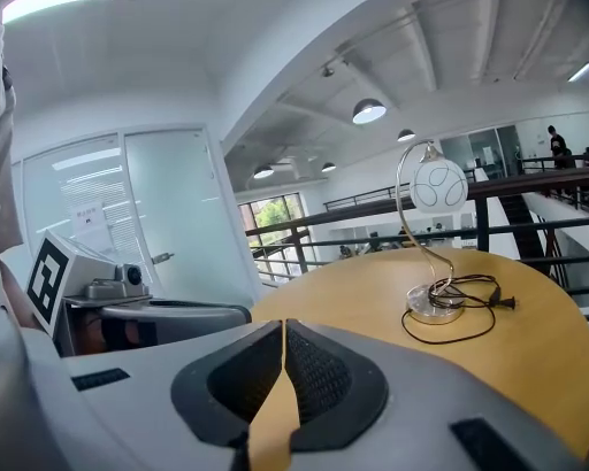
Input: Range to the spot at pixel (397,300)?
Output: about 45.7 cm
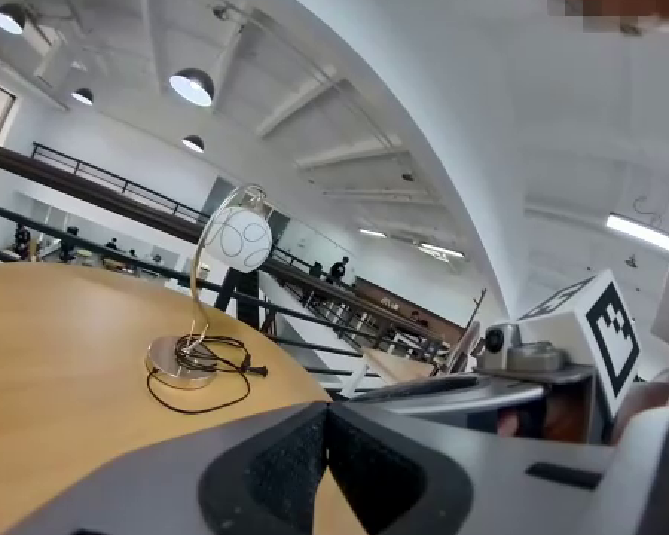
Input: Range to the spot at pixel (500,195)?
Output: about 232.2 cm
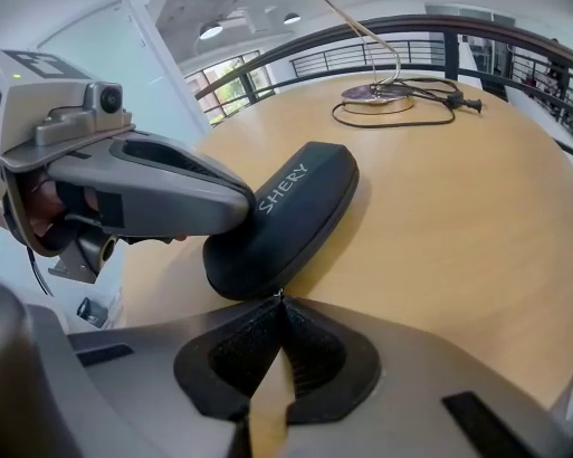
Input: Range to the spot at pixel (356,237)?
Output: about 13.4 cm
